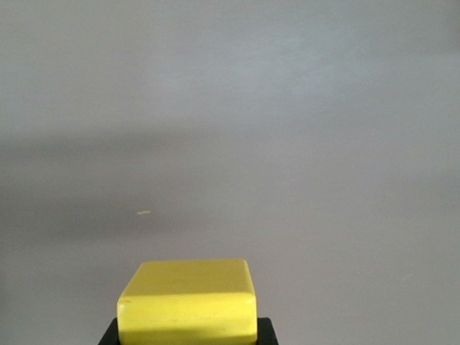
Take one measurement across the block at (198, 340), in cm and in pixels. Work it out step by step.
Actual size ≈ 5.0 cm
Edge pixels: (121, 343), (255, 339)
Size in pixels = √((255 − 121)² + (343 − 339)²) = 134 px
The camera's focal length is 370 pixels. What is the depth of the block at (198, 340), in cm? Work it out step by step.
Distance from the camera = focal length × actual size / size in pixels = 370 × 5.0 / 134 = 13.8 cm
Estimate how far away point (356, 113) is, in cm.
46.8
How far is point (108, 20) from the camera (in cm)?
43.7
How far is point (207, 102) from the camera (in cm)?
46.3
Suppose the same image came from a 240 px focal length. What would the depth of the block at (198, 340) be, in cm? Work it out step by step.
Distance from the camera = focal length × actual size / size in pixels = 240 × 5.0 / 134 = 9.0 cm
